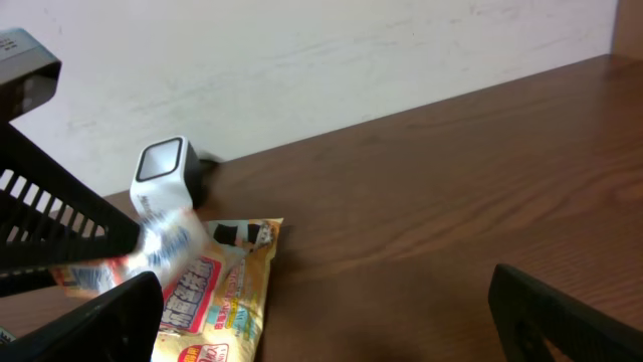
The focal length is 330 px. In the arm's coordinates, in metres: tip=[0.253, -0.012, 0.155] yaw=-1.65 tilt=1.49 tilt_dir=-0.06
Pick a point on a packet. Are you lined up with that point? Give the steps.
Packet: pixel (226, 341)
Where the gripper would land if it went straight down: below the picture
Gap right in the picture ~ -0.110 m
Gap up in the picture ~ 0.090 m
Picture right, in the arm's axes = (cos(yaw), sin(yaw)) = (cos(-1.65), sin(-1.65)) = (-0.079, -0.997)
Picture up, in the arm's axes = (-sin(yaw), cos(yaw)) = (0.997, -0.079)
Move = gap right * picture right + gap up * picture up = -0.110 * (-0.079, -0.997) + 0.090 * (0.997, -0.079) = (0.098, 0.103) m
Target = tip + move = (0.253, -0.012) + (0.098, 0.103) = (0.351, 0.091) m
Distance to move = sqrt(0.098**2 + 0.103**2) = 0.142 m
Lined up (within 0.02 m)? 0.142 >= 0.02, so no
